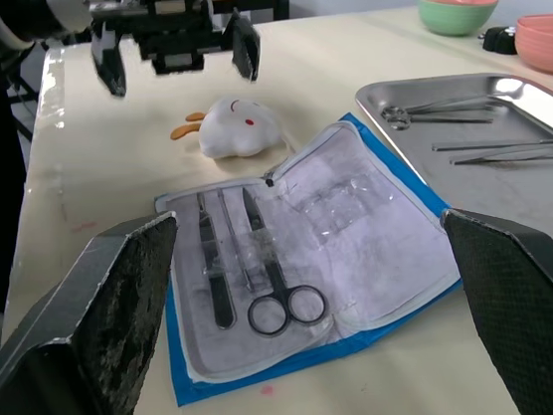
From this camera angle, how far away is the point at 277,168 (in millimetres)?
305

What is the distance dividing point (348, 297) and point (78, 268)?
16.9 centimetres

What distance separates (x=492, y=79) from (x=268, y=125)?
0.945ft

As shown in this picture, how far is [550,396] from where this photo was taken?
0.065 meters

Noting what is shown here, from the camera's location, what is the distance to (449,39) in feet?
2.093

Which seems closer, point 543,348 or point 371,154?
point 543,348

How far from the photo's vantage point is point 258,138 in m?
0.334

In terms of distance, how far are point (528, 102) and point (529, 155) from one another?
0.397 feet

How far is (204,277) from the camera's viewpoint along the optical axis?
0.224m

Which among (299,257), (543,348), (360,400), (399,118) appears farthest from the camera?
(399,118)

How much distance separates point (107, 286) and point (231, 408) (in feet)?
0.442

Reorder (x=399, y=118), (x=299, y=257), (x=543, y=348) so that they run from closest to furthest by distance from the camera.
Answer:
(x=543, y=348), (x=299, y=257), (x=399, y=118)

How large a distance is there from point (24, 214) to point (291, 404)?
23.4 centimetres

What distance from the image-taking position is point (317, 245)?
0.793ft

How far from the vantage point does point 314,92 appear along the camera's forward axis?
440mm

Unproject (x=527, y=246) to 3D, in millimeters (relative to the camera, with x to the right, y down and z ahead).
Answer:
(46, 7, 71)

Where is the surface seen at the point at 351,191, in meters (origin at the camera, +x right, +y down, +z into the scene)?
(0.052, -0.011, 0.275)

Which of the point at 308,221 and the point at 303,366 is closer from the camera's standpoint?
the point at 303,366

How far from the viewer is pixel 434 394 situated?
176 mm

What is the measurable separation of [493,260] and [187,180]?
257mm

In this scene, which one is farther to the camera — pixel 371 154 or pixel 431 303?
pixel 371 154

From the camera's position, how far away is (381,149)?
28.4cm

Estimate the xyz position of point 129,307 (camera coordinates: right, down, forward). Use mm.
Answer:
(-26, 18, 70)
